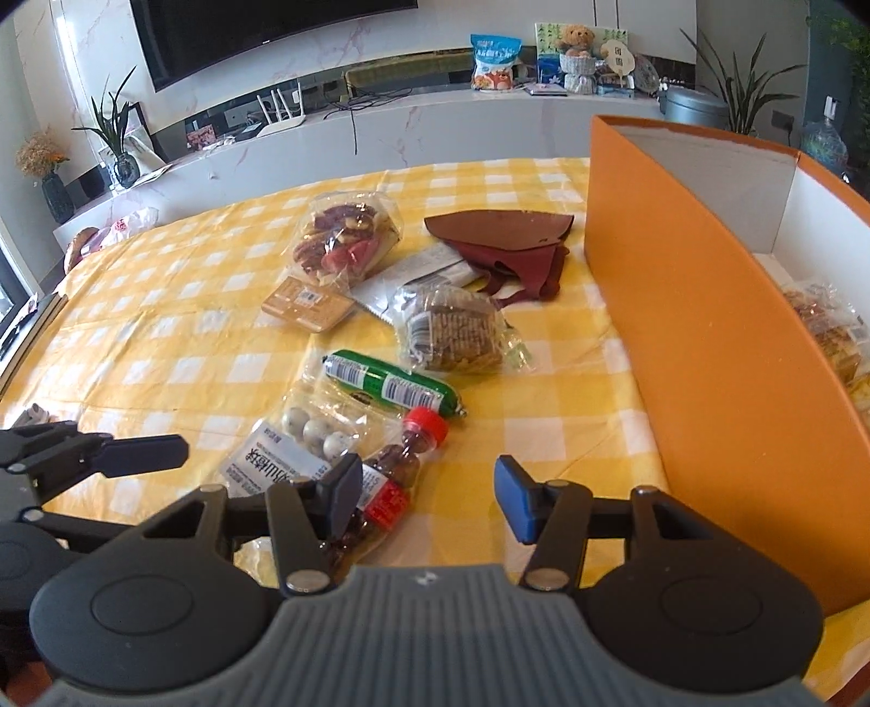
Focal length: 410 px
* **lens-to-green sausage stick distance:** 213 mm
* **the green sausage stick - width:** 19 mm
* **the box at pixel 759,433 depth:** 100 mm
